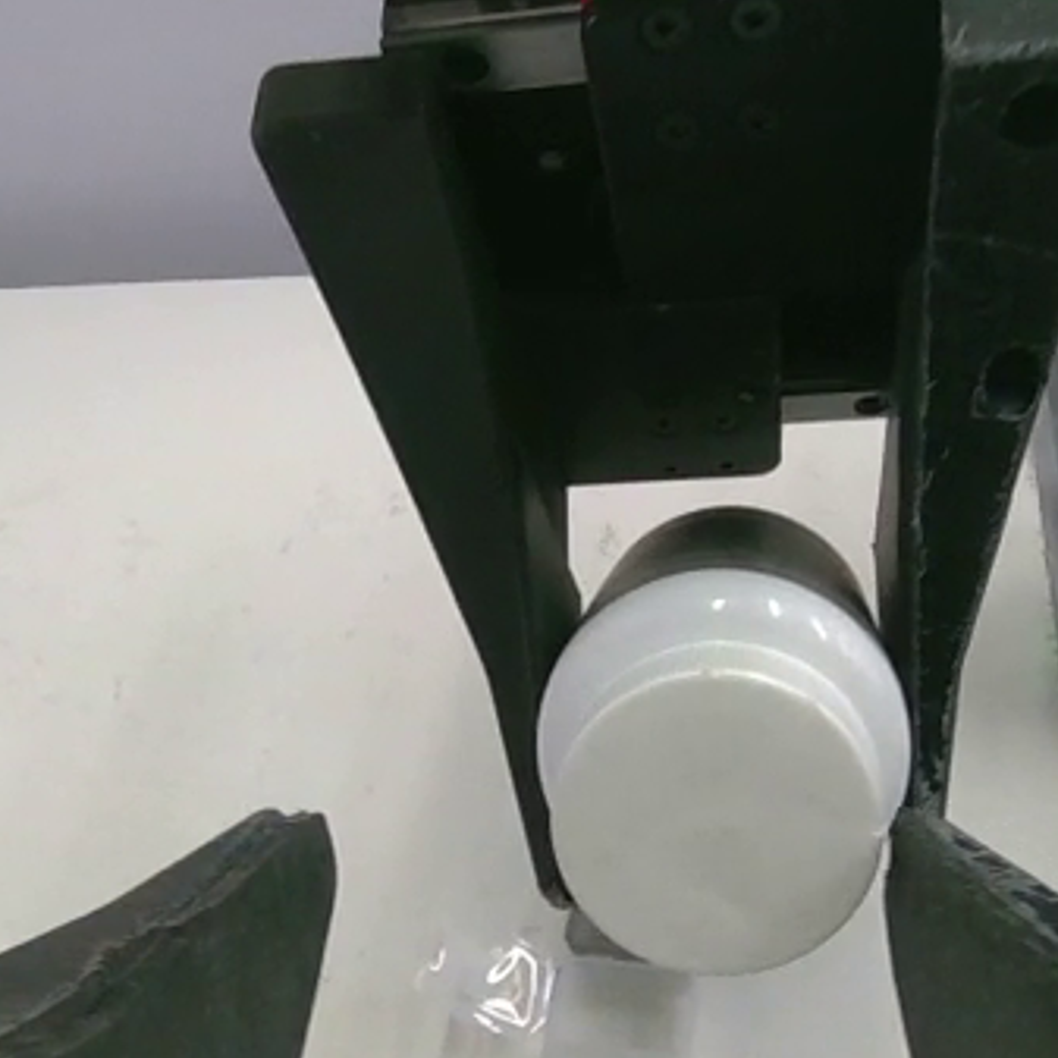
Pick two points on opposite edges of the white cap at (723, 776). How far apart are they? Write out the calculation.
Actual span: about 5.0 cm
Edges: (723, 569), (723, 971)
Span in the image = 971 - 569 = 402 px
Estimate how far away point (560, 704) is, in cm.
15.8
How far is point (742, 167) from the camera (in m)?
0.157
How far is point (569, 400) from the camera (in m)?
0.202
